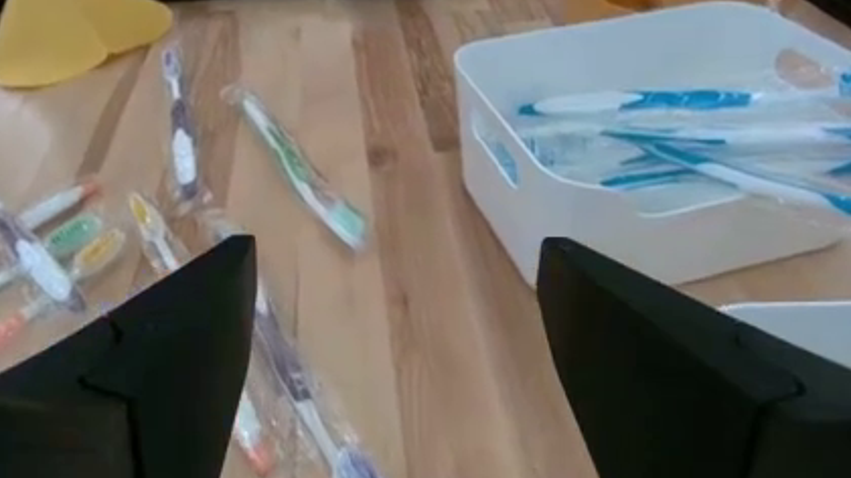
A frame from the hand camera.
offset fingertips→the plastic-wrapped toothbrush near (298, 383), gripper frame, all three axes
Answer: Left: 2.8 cm; down: 14.5 cm; forward: 14.3 cm
